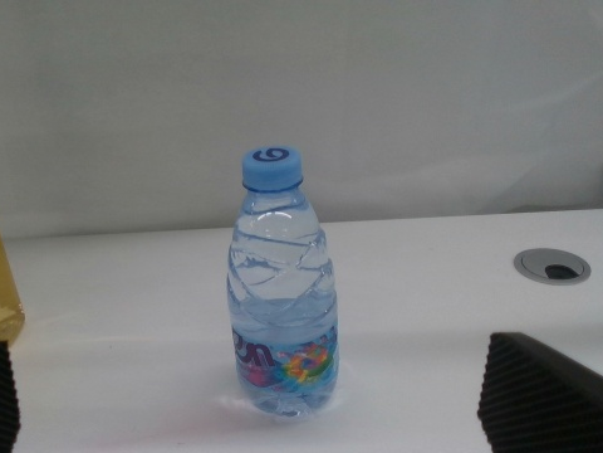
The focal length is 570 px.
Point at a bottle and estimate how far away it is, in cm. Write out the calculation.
Position in the image: (282, 287)
Opposite edges: (227, 289), (333, 276)
Span in the image = √((333 − 227)² + (289 − 276)²) = 107 px
True span ≈ 6.0 cm
Distance from the camera = focal length × true span ÷ span in the image = 570 × 6.0 ÷ 107 = 32.0 cm
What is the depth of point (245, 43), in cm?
52.0
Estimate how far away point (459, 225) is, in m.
0.556
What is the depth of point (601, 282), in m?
0.448
